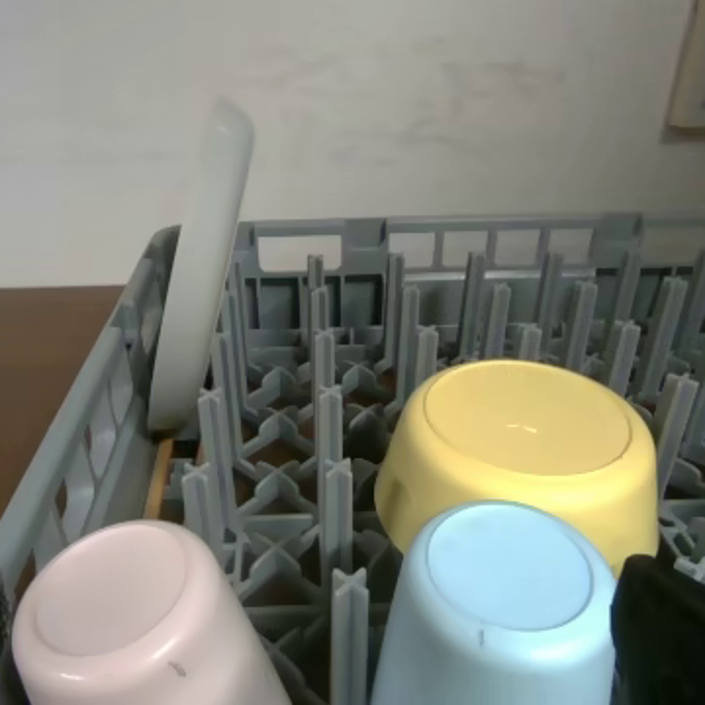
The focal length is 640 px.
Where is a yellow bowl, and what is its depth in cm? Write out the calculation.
Location: (523, 441)
Edges: (389, 447), (657, 478)
Span in pixels = √((657 - 389)² + (478 - 447)²) = 270 px
True span ≈ 10.2 cm
Distance from the camera = focal length · true span / span in pixels = 640 · 10.2 / 270 = 24.2 cm
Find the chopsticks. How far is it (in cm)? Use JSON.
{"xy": [157, 478], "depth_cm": 34.4}
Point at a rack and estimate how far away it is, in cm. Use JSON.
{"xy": [77, 470], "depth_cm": 25.4}
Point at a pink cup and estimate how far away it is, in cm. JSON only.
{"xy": [124, 617], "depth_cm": 16.6}
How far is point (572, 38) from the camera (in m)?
0.54
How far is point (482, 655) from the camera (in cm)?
15.5
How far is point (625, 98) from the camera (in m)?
0.57
